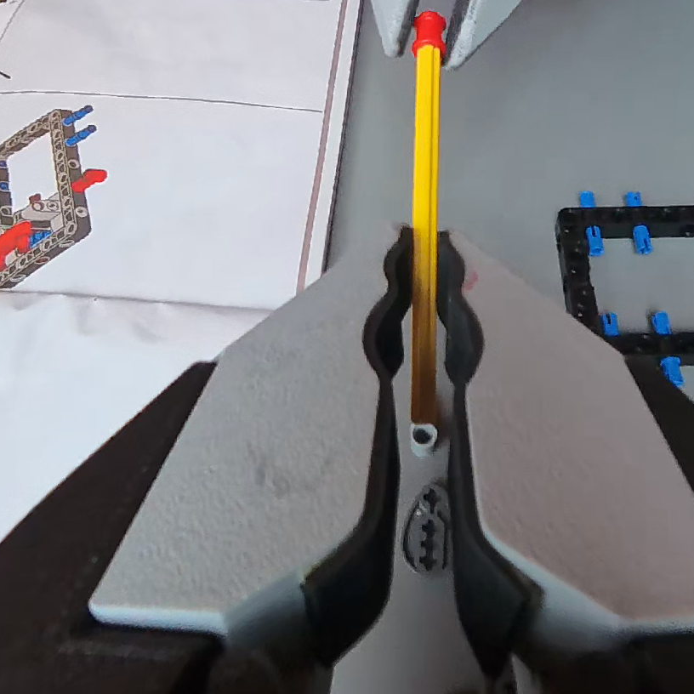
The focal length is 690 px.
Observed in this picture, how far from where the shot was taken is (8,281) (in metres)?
0.22

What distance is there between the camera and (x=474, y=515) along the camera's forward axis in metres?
0.07

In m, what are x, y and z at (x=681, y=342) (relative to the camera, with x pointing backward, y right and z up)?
(-0.195, 0.102, 0.002)

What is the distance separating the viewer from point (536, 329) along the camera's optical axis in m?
0.10

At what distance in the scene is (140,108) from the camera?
0.829 ft

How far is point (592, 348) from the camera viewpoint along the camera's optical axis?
0.312ft

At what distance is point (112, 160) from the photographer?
0.793 ft

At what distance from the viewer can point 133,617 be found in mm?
69

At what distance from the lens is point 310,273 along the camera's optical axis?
21.8cm

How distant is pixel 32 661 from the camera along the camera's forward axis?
0.07 meters
